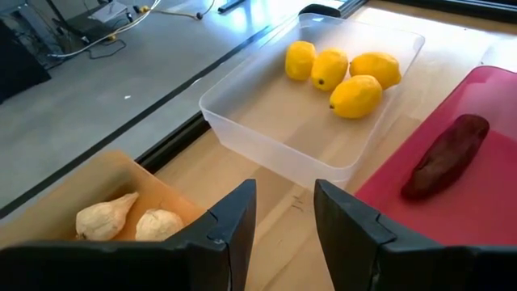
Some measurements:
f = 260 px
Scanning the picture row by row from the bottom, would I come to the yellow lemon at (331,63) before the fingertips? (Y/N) N
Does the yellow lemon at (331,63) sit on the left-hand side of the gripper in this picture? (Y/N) N
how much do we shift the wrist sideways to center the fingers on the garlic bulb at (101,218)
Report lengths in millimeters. 164 millimeters to the left
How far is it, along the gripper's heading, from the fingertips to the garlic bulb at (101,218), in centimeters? 11.5 centimeters
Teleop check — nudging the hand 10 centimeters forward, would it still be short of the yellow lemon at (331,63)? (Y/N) Y
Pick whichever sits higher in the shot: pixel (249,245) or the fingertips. the fingertips
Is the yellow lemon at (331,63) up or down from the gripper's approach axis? up
